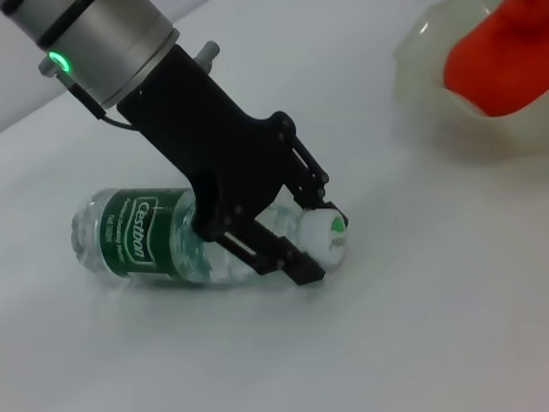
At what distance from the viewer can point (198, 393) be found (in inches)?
16.38

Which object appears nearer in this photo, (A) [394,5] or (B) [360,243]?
(B) [360,243]

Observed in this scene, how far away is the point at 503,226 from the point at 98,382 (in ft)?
0.821

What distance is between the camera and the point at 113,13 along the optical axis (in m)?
0.352

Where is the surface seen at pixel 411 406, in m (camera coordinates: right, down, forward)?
(0.062, 0.092, 0.358)

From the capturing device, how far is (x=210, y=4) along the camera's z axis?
3.277ft

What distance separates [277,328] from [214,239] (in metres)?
0.070

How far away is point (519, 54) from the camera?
48.4cm

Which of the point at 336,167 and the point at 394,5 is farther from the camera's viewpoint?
the point at 394,5

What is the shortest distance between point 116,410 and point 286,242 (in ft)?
0.441

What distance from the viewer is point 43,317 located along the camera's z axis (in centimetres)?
53.7

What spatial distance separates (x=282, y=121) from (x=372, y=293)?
10.8 cm

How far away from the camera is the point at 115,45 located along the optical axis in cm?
35.4

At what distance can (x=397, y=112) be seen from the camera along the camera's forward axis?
1.917ft

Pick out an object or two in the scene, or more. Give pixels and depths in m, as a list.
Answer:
- orange [512, 34]: 0.486 m
- bottle [150, 238]: 0.461 m

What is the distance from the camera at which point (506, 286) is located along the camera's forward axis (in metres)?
0.397

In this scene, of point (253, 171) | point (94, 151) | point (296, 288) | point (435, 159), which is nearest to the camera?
point (253, 171)

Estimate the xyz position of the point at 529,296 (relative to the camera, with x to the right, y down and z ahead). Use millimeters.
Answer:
(124, 44, 385)
